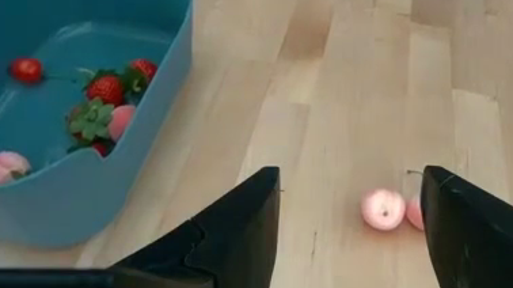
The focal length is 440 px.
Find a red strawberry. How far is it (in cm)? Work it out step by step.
Position in the image: (106, 87)
Edge pixels: (86, 90), (122, 90)
Size in pixels = 122 - 86 = 36 px
Physical size ≈ 3.1 cm
Depth = focal length * physical size / size in pixels = 440 * 3.1 / 36 = 37.9 cm
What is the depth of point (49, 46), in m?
0.450
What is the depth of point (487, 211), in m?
0.078
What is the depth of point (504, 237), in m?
0.068
